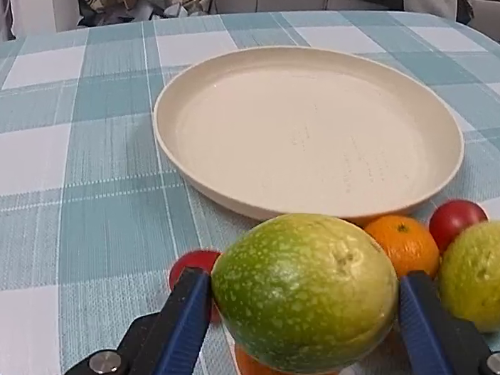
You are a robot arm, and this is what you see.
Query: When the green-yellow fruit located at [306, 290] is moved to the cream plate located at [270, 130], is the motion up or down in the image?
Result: up
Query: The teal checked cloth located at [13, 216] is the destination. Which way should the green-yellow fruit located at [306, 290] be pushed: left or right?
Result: left
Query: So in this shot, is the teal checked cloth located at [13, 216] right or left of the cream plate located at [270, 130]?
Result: left
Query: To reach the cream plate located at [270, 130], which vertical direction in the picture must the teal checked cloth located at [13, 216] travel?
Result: up
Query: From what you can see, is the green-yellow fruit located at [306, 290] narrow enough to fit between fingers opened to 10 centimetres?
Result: yep
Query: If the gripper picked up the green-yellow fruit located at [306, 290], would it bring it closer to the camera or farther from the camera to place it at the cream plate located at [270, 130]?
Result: farther
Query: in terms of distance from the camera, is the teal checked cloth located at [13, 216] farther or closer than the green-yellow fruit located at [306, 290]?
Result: farther
